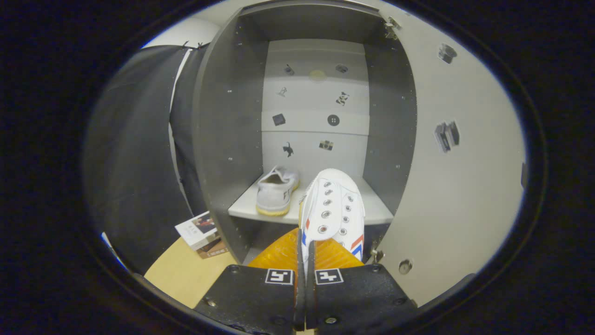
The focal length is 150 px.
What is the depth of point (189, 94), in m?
0.573
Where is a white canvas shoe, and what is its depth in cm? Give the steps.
Position in the image: (277, 184)
Opposite edges: (257, 185), (290, 196)
Apparent span = √((290 - 257)² + (196 - 185)²) = 35 px
Real span ≈ 6.7 cm
Distance = focal length · real span / apparent span = 150 · 6.7 / 35 = 28.7 cm
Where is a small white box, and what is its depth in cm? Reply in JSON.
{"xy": [197, 231], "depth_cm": 42.5}
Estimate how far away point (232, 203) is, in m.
0.314
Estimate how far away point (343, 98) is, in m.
0.419
